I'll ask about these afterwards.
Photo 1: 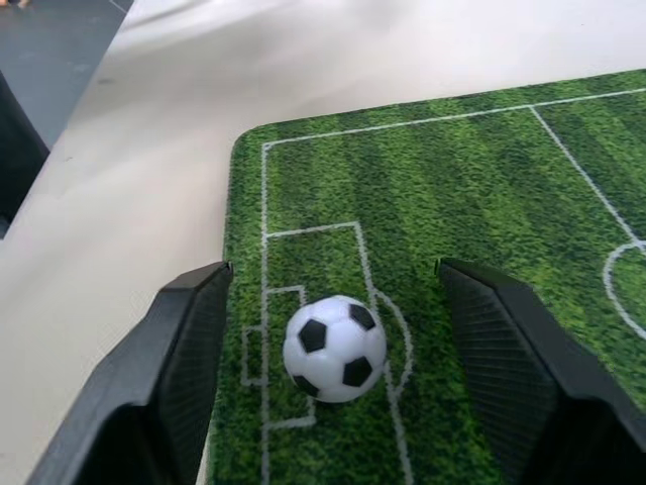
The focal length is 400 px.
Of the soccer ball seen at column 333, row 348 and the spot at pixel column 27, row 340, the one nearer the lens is the soccer ball seen at column 333, row 348.
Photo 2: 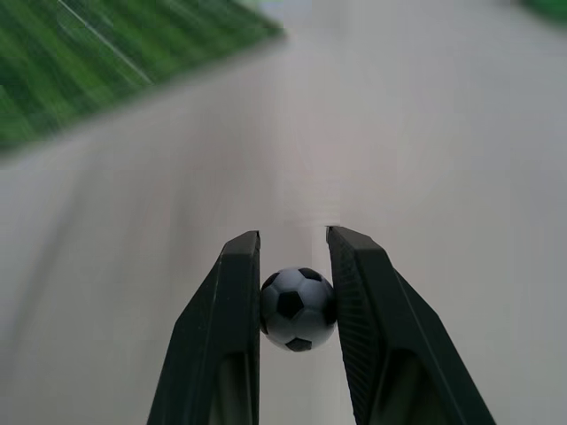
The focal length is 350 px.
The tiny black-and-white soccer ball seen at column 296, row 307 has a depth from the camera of 3.3 inches.
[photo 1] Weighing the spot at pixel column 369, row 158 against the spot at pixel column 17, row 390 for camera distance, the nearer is the spot at pixel column 17, row 390.
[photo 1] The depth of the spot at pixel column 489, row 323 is 3.2 inches.
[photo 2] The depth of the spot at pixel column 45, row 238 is 6.3 inches.
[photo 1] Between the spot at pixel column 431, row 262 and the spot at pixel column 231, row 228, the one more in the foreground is the spot at pixel column 431, row 262.
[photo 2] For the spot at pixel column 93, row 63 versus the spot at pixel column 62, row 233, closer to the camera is the spot at pixel column 62, row 233.
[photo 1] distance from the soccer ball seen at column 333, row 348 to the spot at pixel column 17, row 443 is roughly 3.4 inches
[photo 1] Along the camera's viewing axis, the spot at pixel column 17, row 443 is 3.9 inches out.
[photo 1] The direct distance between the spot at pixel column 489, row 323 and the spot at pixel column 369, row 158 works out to 3.2 inches.
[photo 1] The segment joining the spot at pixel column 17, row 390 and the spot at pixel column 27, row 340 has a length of 0.6 inches.
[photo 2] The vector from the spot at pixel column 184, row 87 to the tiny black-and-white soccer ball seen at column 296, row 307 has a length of 7.6 inches.
